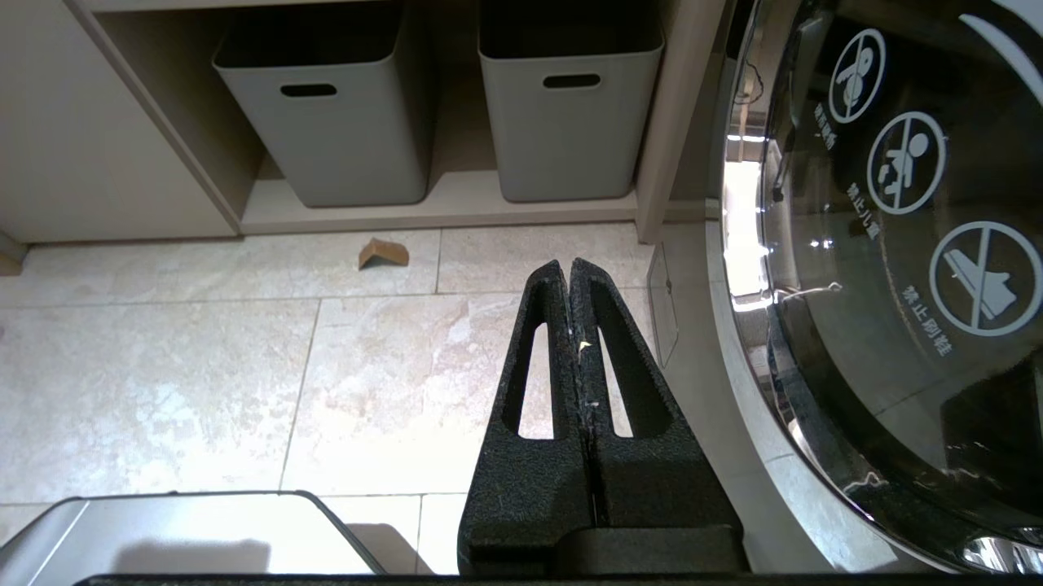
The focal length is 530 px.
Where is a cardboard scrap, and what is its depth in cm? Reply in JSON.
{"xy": [381, 249], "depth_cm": 92.0}
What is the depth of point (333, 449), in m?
0.765
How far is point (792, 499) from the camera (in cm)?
37.5
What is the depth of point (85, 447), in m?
0.774
